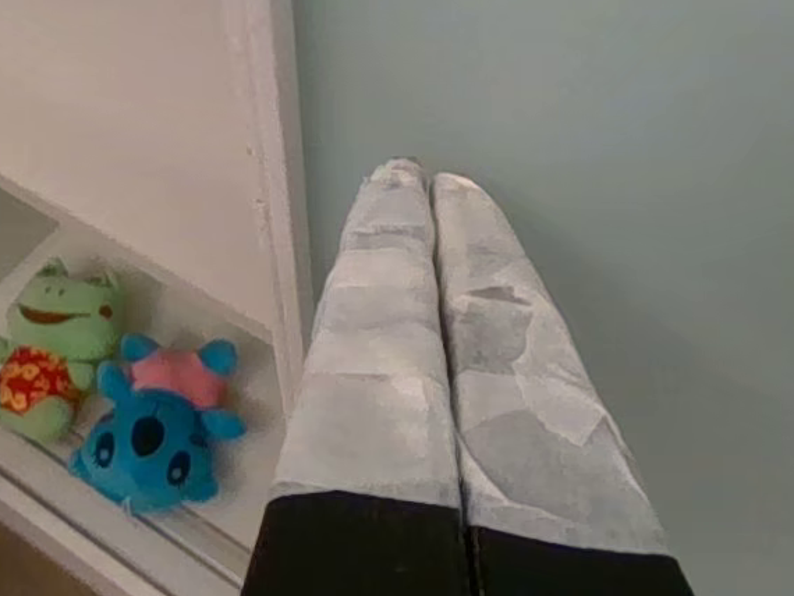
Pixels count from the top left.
Cropping away the upper part of the picture bit by bit, which of the blue plush or the frog is the last to remain?
the blue plush

If the blue plush were dragged vertically to the bottom of the photo, would the bottom-left quarter contain it?
yes

